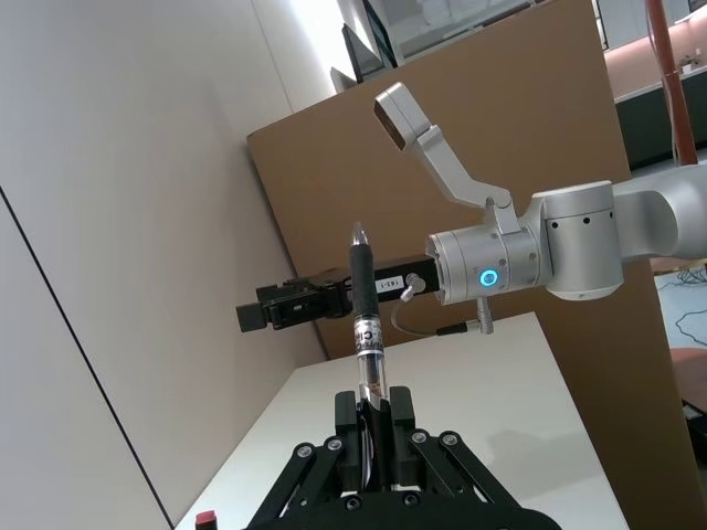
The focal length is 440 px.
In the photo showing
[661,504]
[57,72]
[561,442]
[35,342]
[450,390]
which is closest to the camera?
[35,342]

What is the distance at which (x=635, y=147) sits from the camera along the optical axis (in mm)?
1845

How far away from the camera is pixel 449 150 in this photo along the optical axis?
13.01 inches

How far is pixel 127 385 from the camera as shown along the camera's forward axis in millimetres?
524

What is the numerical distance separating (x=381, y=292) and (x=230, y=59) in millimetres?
949

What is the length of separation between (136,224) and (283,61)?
1.01 m

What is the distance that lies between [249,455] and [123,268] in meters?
0.32

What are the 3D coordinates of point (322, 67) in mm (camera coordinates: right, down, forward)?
(-144, -822, 1868)

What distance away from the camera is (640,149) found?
1.83 metres

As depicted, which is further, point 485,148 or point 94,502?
point 485,148

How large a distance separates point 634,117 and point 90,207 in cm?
203.2

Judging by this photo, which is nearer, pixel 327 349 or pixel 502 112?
pixel 502 112

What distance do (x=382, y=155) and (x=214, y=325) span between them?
47.8 centimetres

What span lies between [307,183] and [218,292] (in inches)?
13.40

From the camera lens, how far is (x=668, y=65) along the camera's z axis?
1.09m

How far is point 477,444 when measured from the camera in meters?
0.53

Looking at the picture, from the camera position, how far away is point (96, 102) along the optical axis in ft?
1.99

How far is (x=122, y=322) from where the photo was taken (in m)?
0.54

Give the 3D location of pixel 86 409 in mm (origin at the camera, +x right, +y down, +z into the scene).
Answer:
(-291, 163, 467)

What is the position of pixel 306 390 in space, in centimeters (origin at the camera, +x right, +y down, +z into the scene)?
(-9.0, 24.1, 79.5)

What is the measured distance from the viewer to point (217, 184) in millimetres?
836

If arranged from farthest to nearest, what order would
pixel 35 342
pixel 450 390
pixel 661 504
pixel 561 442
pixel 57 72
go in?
1. pixel 661 504
2. pixel 450 390
3. pixel 57 72
4. pixel 561 442
5. pixel 35 342
